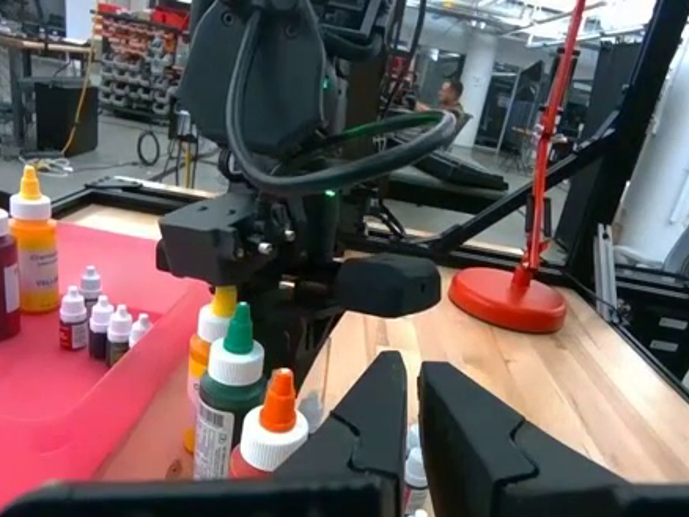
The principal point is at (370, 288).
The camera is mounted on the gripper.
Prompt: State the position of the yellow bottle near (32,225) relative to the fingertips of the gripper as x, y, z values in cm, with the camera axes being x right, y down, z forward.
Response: [-28.4, -6.9, 29.9]

